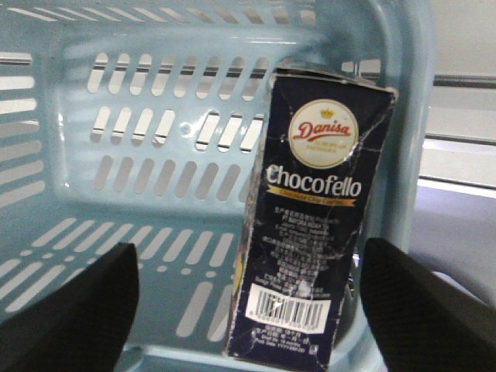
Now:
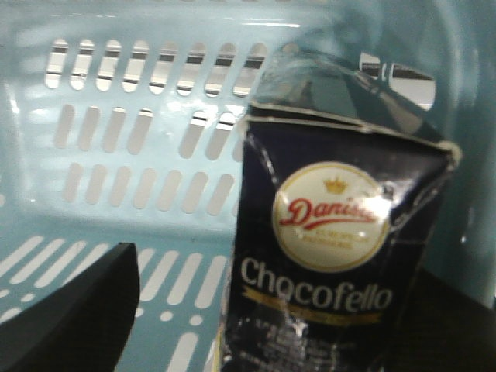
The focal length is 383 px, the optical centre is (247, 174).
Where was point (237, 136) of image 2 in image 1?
[243, 132]
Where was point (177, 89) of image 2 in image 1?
[196, 93]
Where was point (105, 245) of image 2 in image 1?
[130, 225]
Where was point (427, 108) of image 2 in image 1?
hidden
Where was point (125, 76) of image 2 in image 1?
[154, 82]
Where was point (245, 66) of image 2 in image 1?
[251, 77]
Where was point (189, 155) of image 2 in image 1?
[204, 148]
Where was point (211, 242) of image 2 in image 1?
[219, 223]
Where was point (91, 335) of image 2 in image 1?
on the gripper
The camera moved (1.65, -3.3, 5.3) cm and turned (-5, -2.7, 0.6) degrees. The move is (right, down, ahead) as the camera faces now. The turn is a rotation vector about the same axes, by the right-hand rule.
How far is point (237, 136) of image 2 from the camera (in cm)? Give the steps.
In image 1: (243, 132)
Lens distortion: small
With the camera's turn undone = (243, 132) rotated by (5, 2.7, -0.6) degrees = (261, 98)
Shift in y = 98 - 136 = -38 px
Pixels from centre = 98 - 174 = -76 px
Depth = (focal length × move down - pixels from centre × move ahead) / shift = (383 × (-3.3) - (-76) × 5.3) / (-38) = (-1263.9 - (-402.8)) / (-38) = -861.1 / (-38) = 22.7 cm
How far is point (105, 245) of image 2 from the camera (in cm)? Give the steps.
In image 1: (130, 225)
Lens distortion: small
With the camera's turn undone = (130, 225) rotated by (5, 2.7, -0.6) degrees = (151, 192)
Shift in y = 192 - 245 = -53 px
Pixels from centre = 192 - 174 = 18 px
Depth = (focal length × move down - pixels from centre × move ahead) / shift = (383 × (-3.3) - 18 × 5.3) / (-53) = (-1263.9 - 95.4) / (-53) = -1359.3 / (-53) = 25.6 cm
